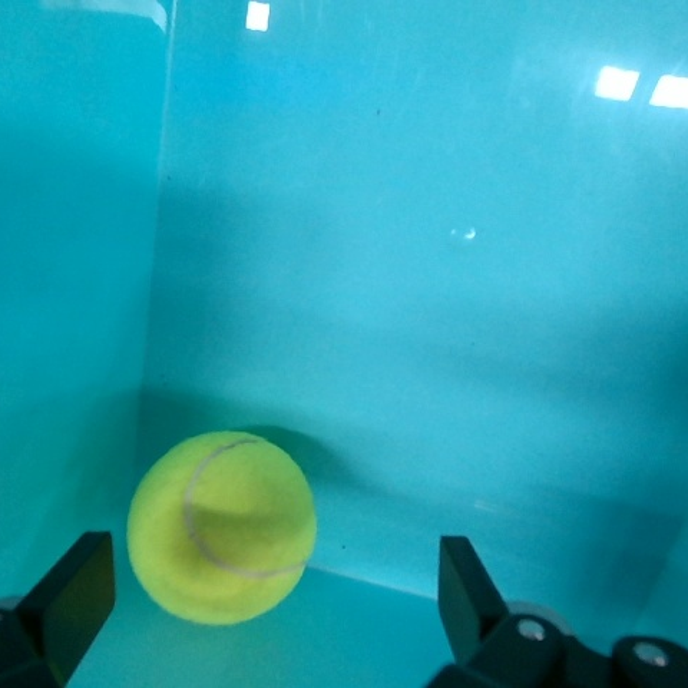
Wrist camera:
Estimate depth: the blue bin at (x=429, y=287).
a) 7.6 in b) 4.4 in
a
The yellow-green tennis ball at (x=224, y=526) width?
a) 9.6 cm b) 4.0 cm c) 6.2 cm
c
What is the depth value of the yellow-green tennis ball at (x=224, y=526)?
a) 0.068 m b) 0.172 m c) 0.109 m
b
